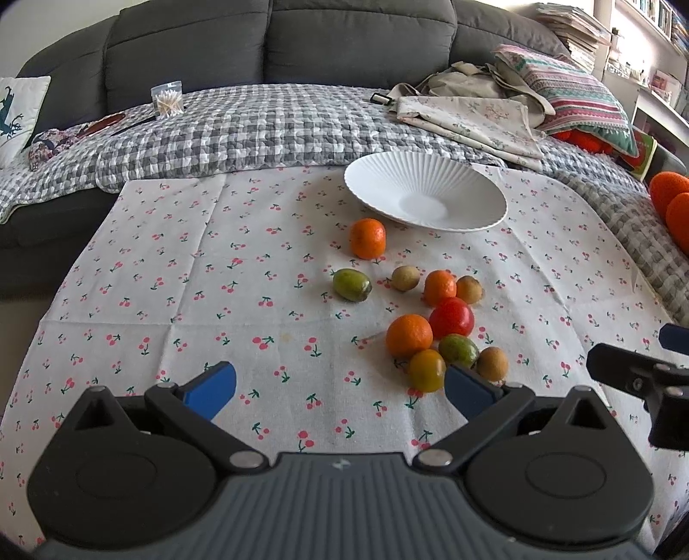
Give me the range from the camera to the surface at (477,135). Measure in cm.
Roughly 51.1 centimeters
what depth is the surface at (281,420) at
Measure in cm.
Roughly 21.4 centimeters
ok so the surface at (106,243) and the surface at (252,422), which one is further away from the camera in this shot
The surface at (106,243)
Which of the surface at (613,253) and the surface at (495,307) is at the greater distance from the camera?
The surface at (613,253)
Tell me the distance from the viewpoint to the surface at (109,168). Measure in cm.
Roughly 43.0 centimeters
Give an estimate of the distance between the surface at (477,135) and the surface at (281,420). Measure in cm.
Roughly 56.9 centimeters
